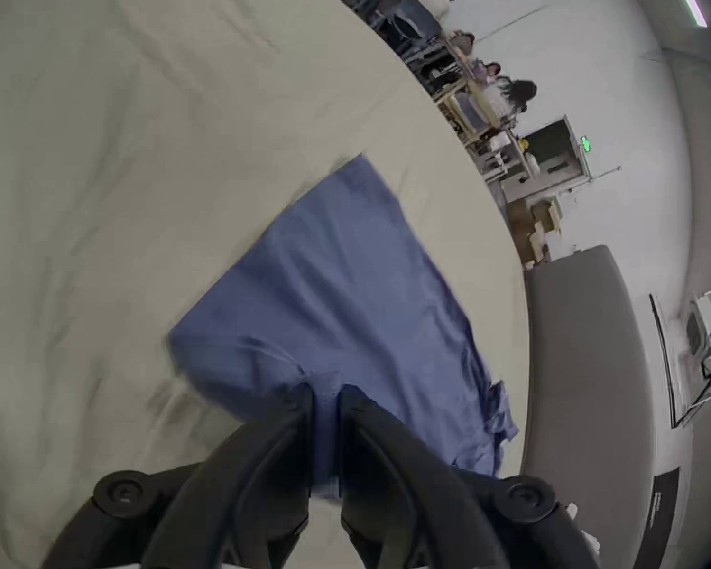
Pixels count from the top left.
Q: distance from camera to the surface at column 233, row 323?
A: Looks like 189 mm.
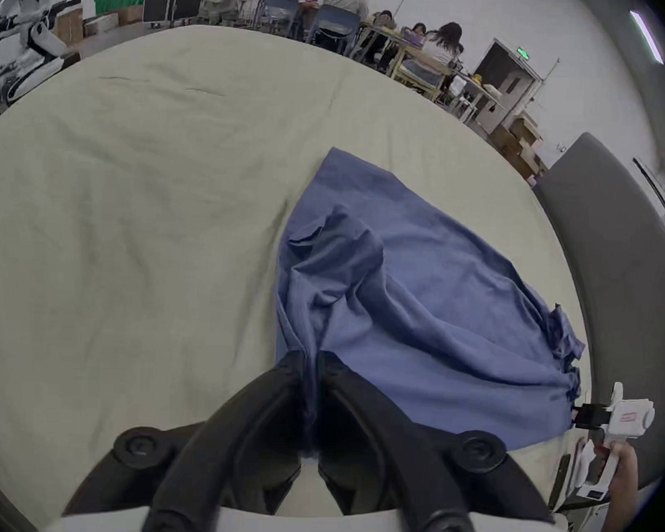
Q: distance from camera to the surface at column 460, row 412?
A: Looks like 159 mm.
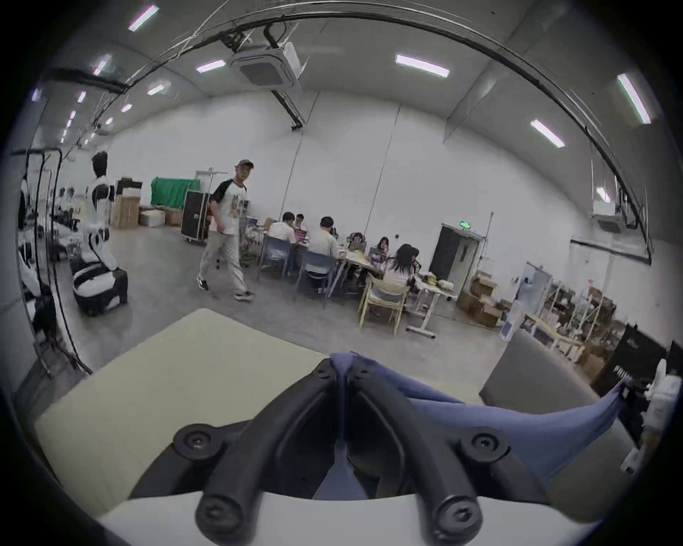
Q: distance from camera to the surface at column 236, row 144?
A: Looks like 5495 mm.
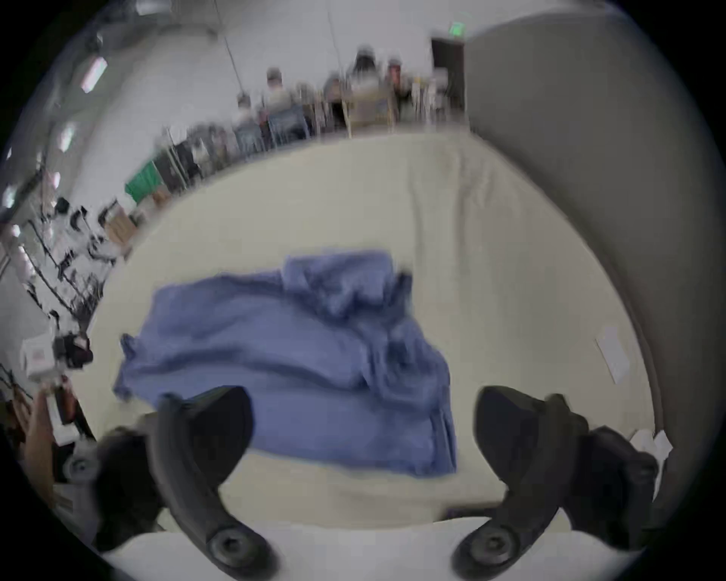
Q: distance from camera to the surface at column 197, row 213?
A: Looks like 721 mm.
